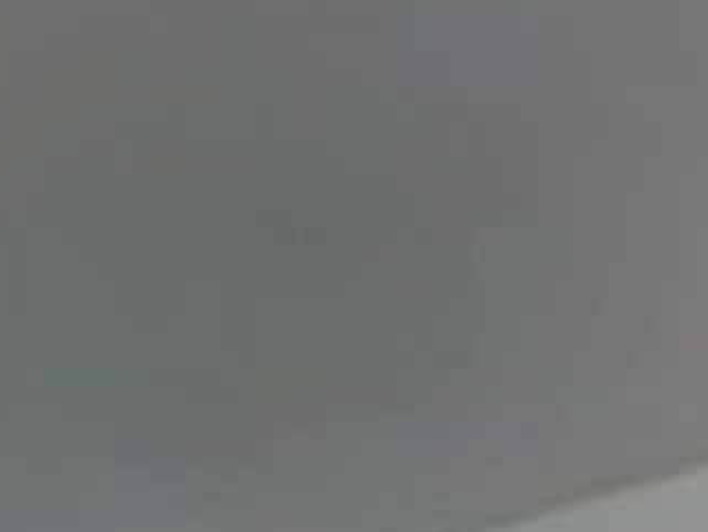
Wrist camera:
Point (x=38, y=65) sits 33.8 cm from the camera.
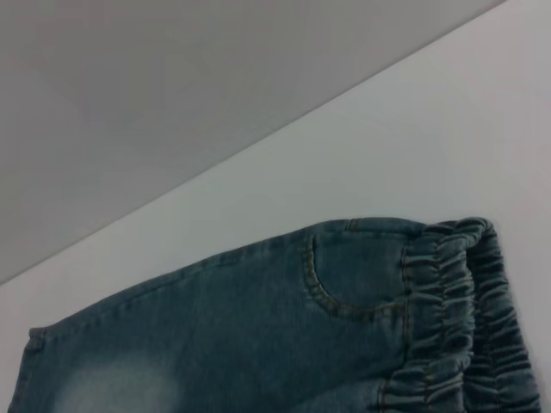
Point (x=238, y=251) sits 44.8 cm from the camera.
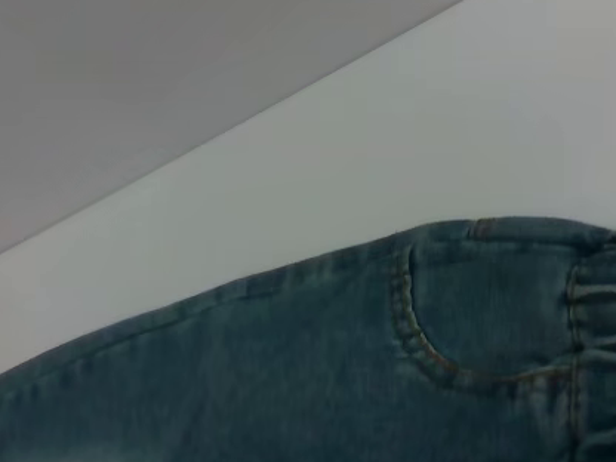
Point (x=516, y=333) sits 33.9 cm from the camera.
